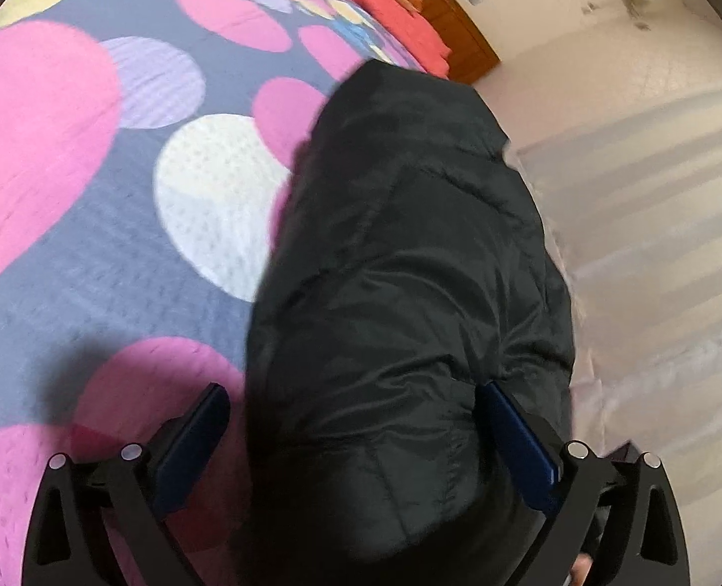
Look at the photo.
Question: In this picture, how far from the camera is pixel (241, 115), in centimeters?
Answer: 15.4 centimeters

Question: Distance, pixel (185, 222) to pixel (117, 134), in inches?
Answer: 2.2 inches

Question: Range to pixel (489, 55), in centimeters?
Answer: 120.5 centimeters

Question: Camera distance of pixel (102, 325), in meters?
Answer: 0.074 meters

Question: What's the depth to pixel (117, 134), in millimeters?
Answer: 89 millimeters

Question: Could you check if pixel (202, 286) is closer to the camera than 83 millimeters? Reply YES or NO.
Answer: NO

